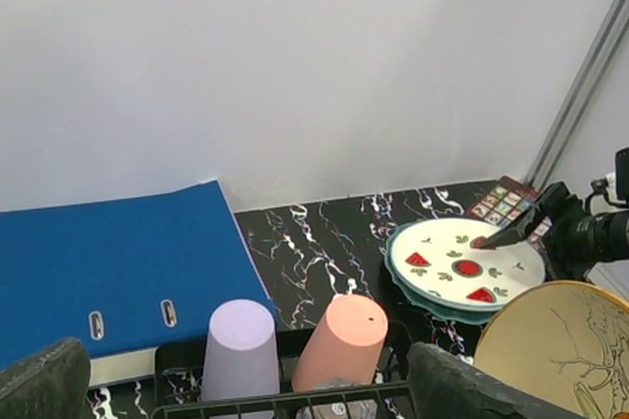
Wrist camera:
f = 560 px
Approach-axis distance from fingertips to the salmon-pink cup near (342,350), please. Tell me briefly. That'd be 20.6 cm.
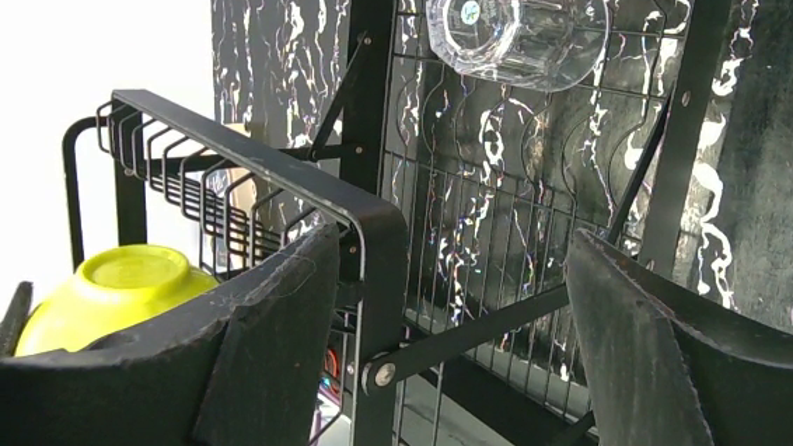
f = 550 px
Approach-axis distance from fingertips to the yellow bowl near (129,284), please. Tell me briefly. That'd be 5.0 cm.
